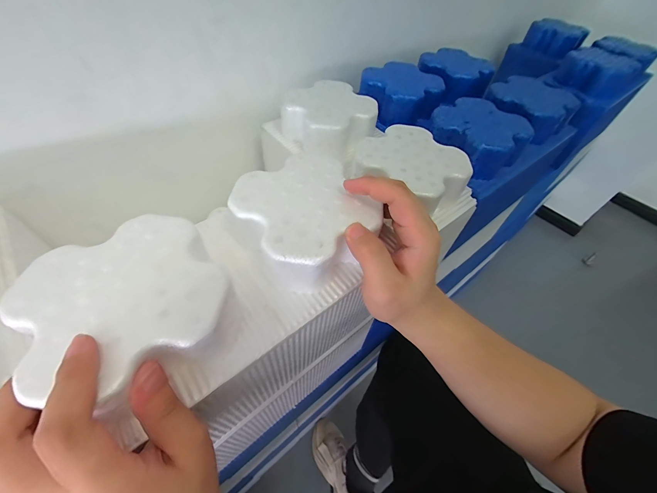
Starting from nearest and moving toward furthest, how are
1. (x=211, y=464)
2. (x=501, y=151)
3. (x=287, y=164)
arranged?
(x=211, y=464)
(x=287, y=164)
(x=501, y=151)

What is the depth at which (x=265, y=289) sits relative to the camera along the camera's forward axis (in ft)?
0.809

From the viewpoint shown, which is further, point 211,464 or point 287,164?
point 287,164

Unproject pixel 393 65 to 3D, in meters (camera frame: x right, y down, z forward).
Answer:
(0.108, -0.300, 0.471)

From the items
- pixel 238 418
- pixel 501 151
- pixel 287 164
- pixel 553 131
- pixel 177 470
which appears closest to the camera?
pixel 177 470

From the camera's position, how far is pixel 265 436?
20.77 inches

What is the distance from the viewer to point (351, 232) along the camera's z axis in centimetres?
22.3

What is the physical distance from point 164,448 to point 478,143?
1.392ft

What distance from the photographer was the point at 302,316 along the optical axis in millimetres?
234

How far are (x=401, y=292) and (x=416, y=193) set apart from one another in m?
0.121

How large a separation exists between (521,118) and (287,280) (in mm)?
401

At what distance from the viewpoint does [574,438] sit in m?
0.273

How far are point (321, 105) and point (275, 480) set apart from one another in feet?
3.392

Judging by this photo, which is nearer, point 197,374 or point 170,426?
point 170,426

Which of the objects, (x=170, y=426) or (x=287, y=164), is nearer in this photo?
(x=170, y=426)

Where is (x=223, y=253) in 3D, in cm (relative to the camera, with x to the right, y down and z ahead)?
(-9.9, 0.7, 26.6)

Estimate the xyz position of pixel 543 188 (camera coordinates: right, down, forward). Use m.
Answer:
(0.575, -0.155, 0.762)

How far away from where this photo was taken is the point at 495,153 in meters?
0.359

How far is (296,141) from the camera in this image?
0.406 metres

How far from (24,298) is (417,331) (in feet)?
0.923

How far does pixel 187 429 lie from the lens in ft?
0.565

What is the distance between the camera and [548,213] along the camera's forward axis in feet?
5.308

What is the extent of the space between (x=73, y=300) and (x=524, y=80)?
2.160 ft
